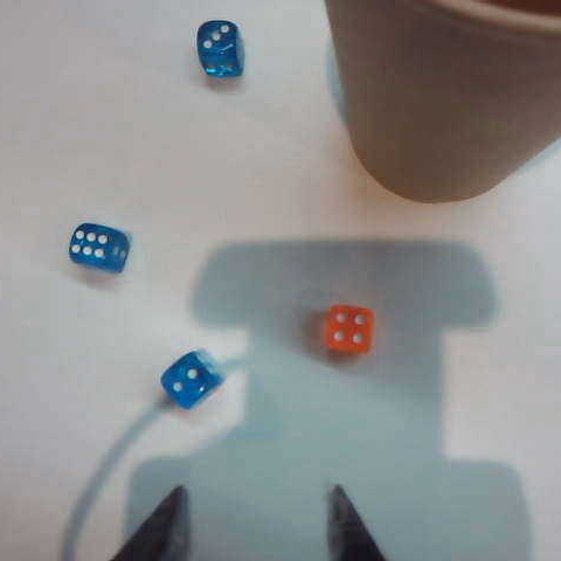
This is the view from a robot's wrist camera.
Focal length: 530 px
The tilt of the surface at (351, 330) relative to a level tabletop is 4 deg.
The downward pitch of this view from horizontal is 78 deg.
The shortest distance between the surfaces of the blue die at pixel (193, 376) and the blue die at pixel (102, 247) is 3.1 cm.
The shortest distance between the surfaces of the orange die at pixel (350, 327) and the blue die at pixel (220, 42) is 7.6 cm.
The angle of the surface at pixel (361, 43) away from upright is 8 deg.
